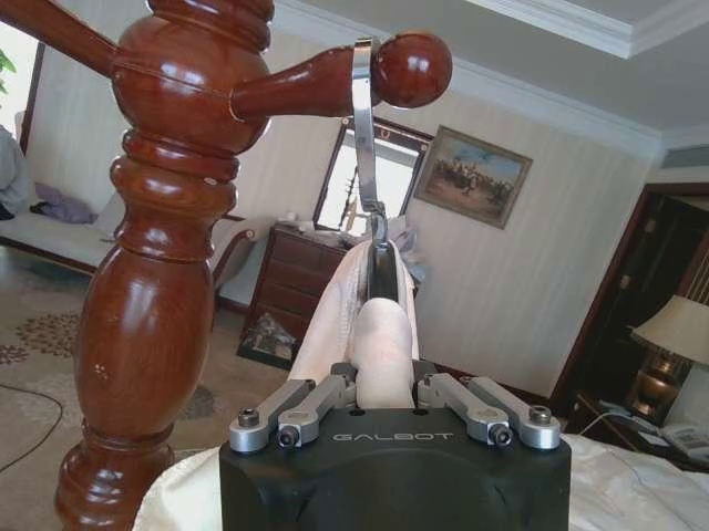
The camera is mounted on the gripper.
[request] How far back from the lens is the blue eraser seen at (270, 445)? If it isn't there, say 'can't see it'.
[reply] can't see it
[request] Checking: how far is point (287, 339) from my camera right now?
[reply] 3.11 meters
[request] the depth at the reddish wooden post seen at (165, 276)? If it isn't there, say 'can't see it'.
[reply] 0.26 meters
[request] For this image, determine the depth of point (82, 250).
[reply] 2.84 meters
